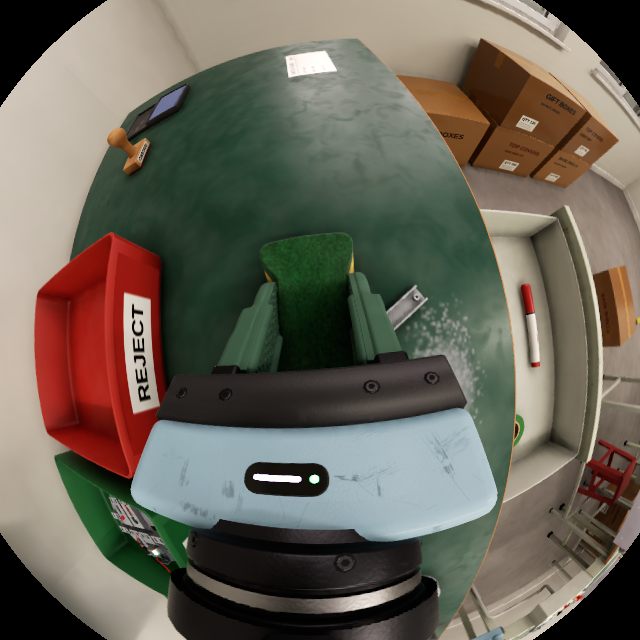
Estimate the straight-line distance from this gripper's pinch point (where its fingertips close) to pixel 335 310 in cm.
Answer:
2.1

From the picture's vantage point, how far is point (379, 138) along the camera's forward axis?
0.610 feet

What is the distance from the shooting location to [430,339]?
164 mm

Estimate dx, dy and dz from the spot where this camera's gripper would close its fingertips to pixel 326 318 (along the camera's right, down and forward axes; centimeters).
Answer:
(0.8, 1.5, -1.2)

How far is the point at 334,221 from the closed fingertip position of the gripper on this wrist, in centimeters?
7.3

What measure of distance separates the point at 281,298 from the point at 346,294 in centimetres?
4.0

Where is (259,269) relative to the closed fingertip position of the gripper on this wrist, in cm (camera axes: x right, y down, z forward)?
(-4.6, -2.5, 2.9)

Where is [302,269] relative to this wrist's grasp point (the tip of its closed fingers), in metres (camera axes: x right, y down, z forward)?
(-0.007, -0.016, -0.008)

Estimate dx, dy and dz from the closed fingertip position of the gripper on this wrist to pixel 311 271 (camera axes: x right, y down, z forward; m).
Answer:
(-0.002, -0.015, -0.008)

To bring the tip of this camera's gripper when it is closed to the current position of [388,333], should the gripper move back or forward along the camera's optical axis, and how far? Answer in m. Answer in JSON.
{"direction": "back", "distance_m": 0.061}

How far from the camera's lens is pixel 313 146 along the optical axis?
0.191m

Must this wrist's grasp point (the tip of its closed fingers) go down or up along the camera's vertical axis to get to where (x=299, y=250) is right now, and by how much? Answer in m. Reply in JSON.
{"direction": "up", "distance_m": 0.029}

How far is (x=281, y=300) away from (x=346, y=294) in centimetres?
4.0

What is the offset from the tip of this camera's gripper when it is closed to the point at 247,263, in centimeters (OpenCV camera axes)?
(-5.7, -3.1, 3.1)

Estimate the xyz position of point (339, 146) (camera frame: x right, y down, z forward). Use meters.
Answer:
(0.020, -0.176, 0.189)

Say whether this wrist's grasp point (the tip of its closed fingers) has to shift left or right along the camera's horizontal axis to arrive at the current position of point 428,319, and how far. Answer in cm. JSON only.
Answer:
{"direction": "right", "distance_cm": 8.7}

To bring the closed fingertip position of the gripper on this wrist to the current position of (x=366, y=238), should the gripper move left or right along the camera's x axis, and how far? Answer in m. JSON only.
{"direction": "right", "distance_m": 0.041}

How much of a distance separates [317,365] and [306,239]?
0.082 meters

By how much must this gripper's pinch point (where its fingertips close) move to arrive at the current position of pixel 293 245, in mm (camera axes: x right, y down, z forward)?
(-14, -33, -6)

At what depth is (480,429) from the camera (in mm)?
151
